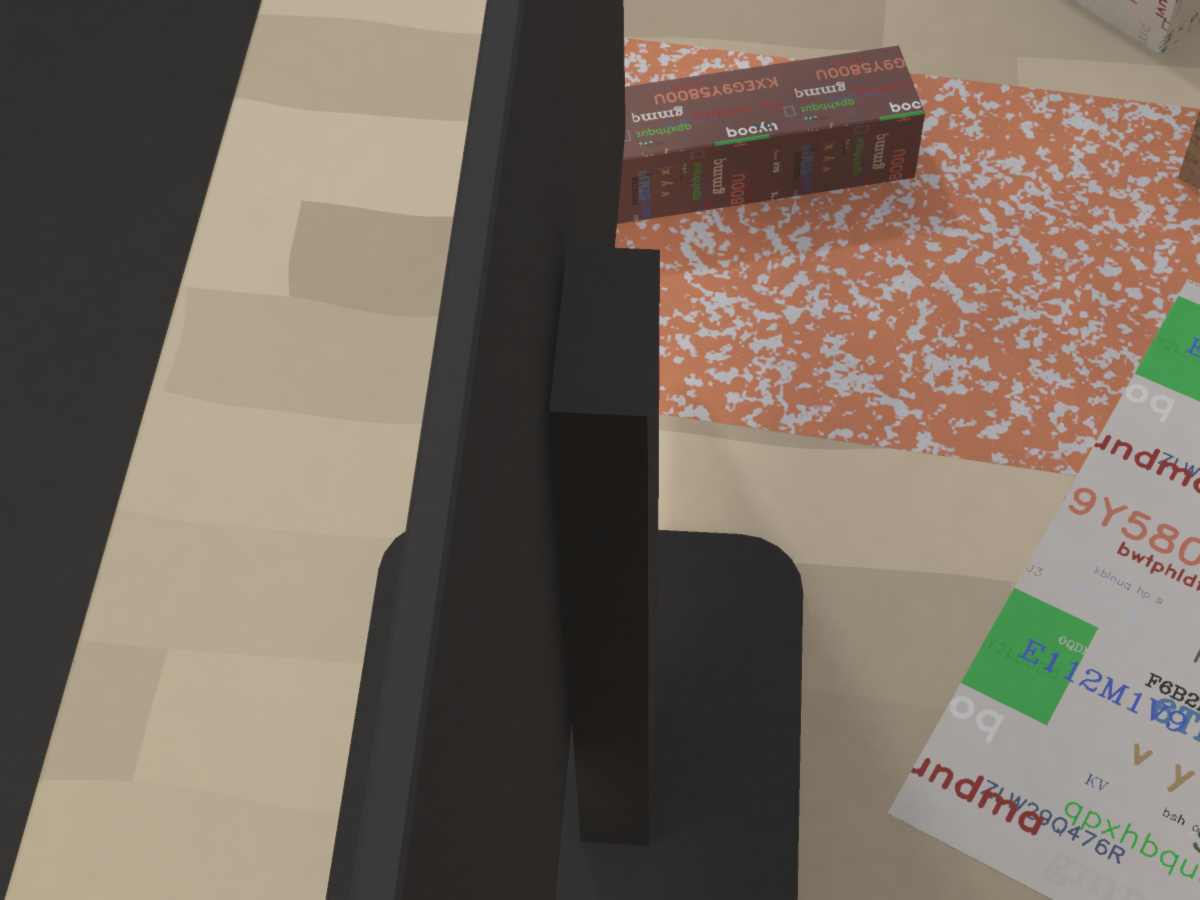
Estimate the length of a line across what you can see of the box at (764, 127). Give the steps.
Actual span ≈ 6.0 cm
Edge pixels: (755, 67), (775, 198)
Span in pixels = sqrt((775 - 755)^2 + (198 - 67)^2) = 133 px
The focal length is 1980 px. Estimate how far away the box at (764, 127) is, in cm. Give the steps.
Depth = focal length * actual span / span in pixels = 1980 * 6.0 / 133 = 89.3 cm
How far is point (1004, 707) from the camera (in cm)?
76.1
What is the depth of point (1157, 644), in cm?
77.5
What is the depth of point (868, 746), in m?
0.754
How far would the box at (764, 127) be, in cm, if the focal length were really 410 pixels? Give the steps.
Depth = focal length * actual span / span in pixels = 410 * 6.0 / 133 = 18.5 cm
